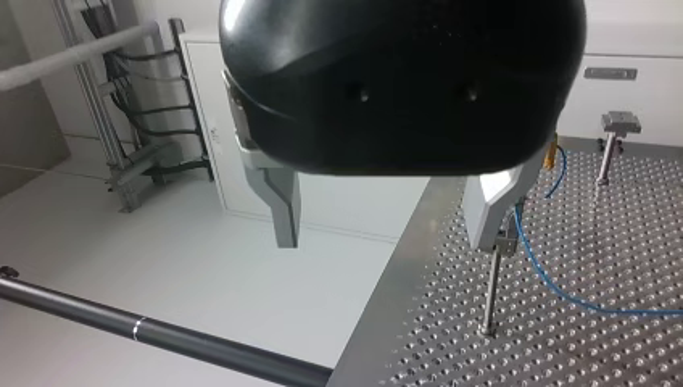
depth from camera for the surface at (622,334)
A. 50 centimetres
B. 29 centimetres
A. 50 centimetres
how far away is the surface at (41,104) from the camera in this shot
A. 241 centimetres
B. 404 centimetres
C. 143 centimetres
A. 241 centimetres
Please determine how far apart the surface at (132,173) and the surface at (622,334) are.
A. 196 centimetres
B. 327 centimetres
A. 196 centimetres
